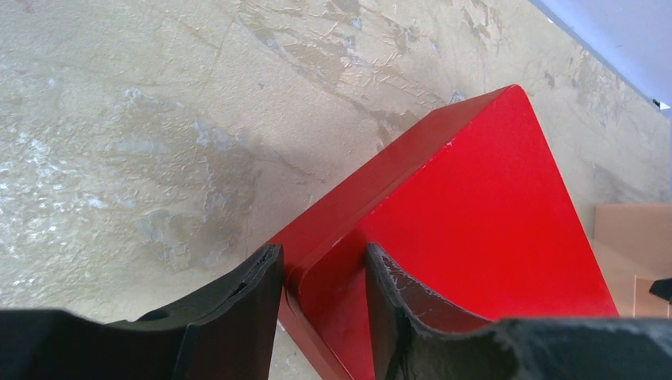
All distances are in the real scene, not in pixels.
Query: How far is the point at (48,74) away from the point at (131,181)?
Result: 5.5 cm
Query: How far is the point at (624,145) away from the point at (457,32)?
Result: 36.1 cm
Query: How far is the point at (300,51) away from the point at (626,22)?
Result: 44.9 cm
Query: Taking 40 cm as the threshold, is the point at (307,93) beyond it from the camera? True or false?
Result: false
